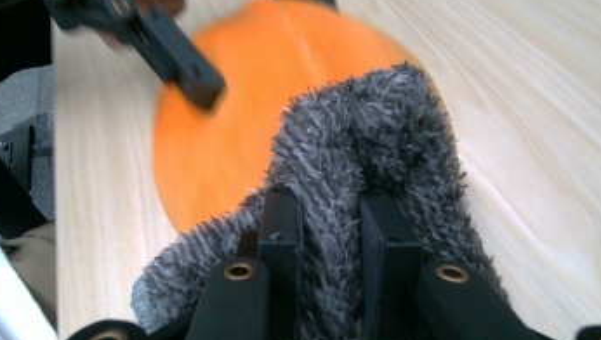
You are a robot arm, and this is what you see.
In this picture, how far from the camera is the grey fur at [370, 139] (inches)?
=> 3.2
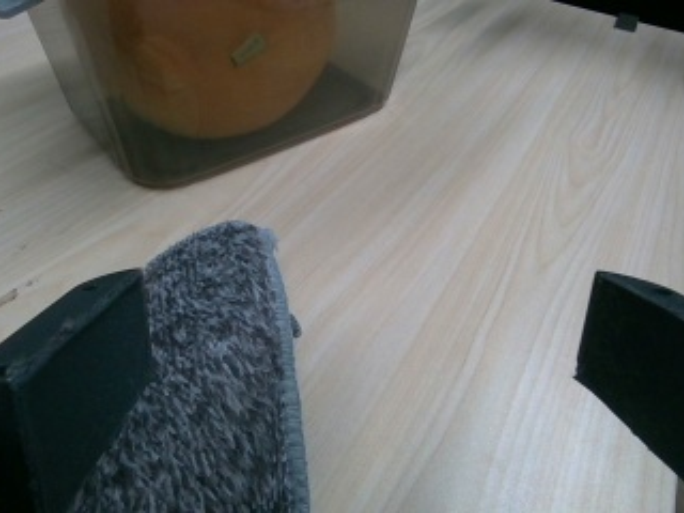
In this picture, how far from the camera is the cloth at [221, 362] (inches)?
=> 5.0
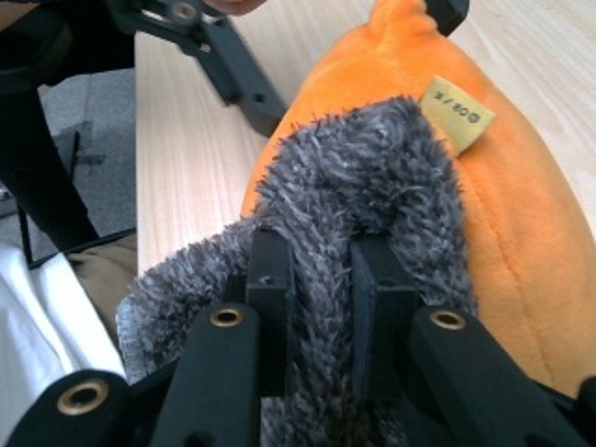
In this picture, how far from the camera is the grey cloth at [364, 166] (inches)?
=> 3.3
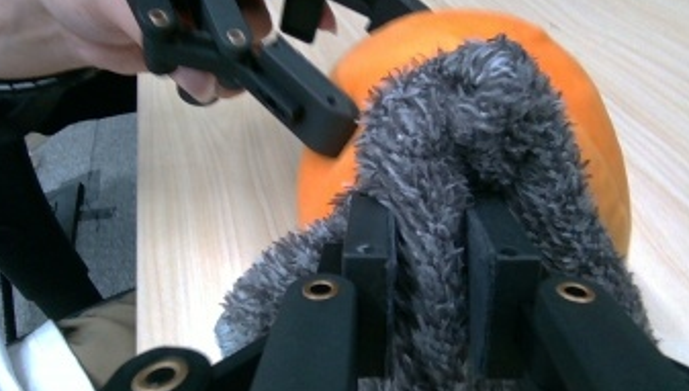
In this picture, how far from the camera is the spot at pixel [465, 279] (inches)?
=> 3.2
